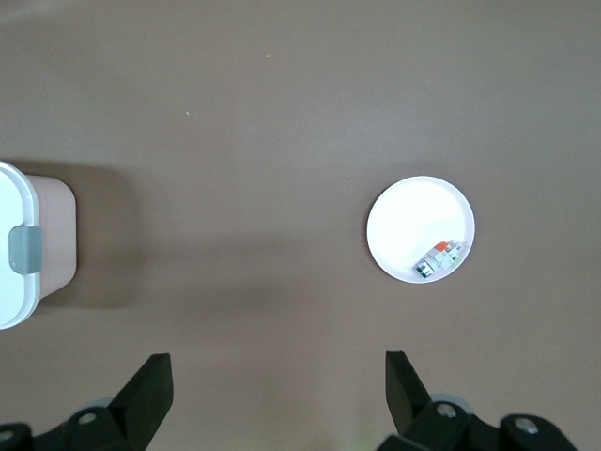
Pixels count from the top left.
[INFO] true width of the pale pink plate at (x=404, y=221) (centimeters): 18.7
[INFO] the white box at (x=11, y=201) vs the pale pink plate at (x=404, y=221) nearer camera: white box
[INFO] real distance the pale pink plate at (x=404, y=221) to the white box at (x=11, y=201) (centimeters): 58.5
